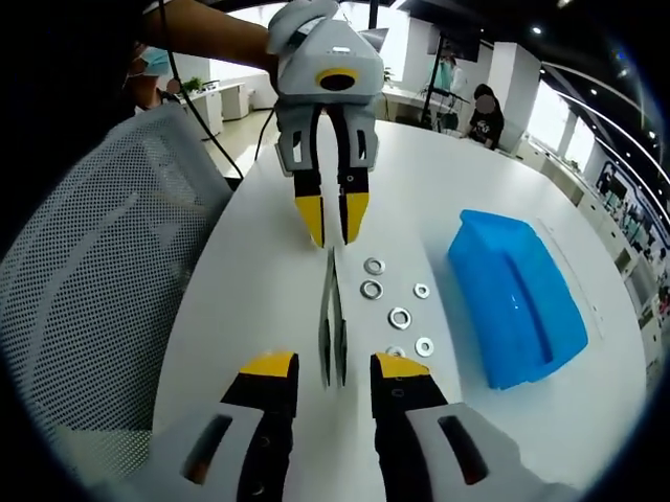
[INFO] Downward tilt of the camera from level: 47°
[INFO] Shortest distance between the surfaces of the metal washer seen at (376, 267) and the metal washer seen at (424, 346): 6.7 centimeters
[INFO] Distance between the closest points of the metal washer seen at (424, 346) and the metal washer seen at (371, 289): 4.7 centimeters
